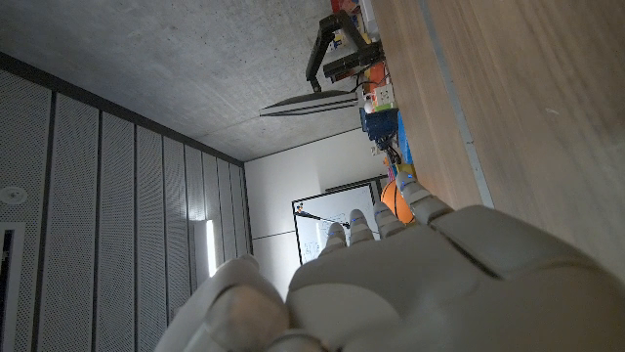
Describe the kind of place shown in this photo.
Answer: It is an indoor room with a grey concrete ceiling and grey panelled walls, seen sideways.
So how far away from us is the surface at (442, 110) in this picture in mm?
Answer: 274 mm
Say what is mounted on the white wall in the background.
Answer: a whiteboard
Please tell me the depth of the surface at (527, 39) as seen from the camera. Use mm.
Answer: 131 mm
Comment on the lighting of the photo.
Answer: The lighting is rather dim, with a bright strip of light showing on the panelled side.
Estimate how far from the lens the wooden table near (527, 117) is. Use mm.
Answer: 144 mm
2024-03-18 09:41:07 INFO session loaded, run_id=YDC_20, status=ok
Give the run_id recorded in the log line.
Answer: YDC_20
